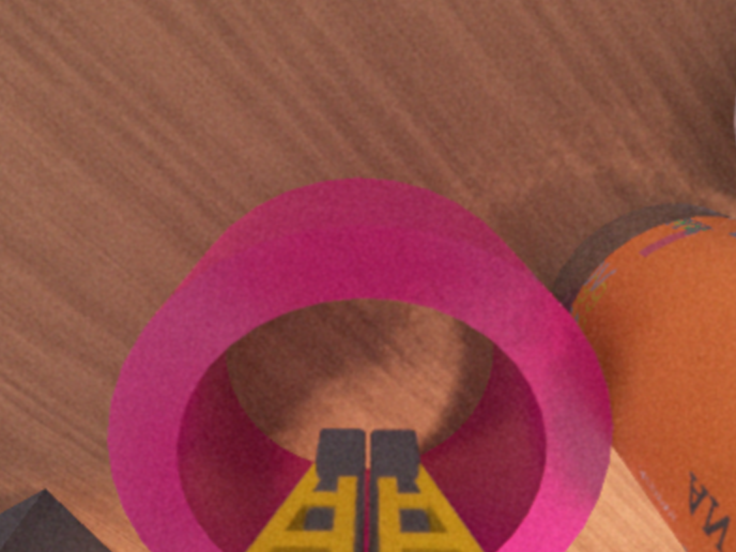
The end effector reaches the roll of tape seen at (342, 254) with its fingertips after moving 0.004 metres left, 0.040 metres up and 0.007 metres forward.
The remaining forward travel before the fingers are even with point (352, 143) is 0.054 metres.
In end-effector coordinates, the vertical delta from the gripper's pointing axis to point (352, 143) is 0.056 metres up.
